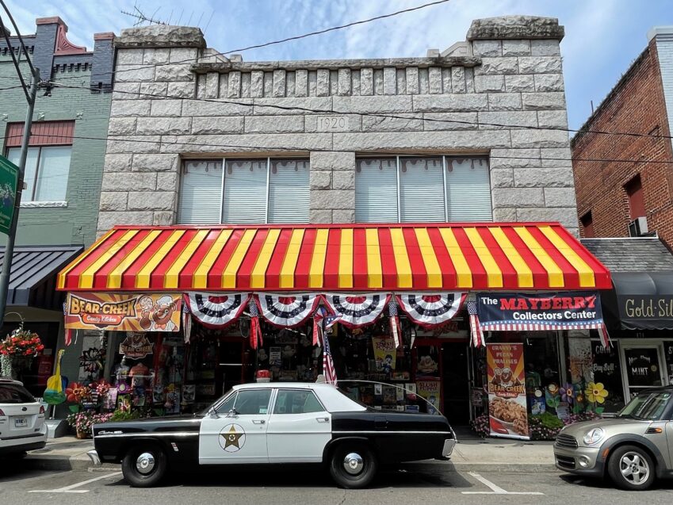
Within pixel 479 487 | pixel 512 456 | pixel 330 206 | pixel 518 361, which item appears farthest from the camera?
pixel 330 206

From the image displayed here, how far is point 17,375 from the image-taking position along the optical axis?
11.6 m

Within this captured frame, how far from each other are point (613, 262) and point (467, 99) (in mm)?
5357

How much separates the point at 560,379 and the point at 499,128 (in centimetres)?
624

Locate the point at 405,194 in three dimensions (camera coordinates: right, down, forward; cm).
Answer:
(176, -148, 1285)

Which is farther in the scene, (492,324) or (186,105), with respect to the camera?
(186,105)

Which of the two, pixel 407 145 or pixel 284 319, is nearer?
pixel 284 319

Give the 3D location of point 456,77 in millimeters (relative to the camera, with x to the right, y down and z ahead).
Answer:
(3136, -4561, 13067)

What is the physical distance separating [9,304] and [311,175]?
283 inches

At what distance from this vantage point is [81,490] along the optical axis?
7.15 m

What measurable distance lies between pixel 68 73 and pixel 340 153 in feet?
25.6

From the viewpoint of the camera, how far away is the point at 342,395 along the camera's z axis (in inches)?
298

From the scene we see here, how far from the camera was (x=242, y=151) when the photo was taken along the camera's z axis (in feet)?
42.6

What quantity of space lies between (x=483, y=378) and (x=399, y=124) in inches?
258

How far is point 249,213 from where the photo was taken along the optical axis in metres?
12.9

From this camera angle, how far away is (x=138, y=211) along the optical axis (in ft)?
41.6

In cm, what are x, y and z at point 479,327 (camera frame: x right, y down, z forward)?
(281, 148, 985)

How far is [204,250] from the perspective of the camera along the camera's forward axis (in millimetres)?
11229

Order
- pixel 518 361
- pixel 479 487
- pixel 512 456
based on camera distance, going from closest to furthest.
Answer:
pixel 479 487 → pixel 512 456 → pixel 518 361

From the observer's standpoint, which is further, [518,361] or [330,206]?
[330,206]

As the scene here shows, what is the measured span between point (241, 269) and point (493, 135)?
7.20m

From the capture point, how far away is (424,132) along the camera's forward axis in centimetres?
1279

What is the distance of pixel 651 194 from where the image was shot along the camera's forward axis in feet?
45.7
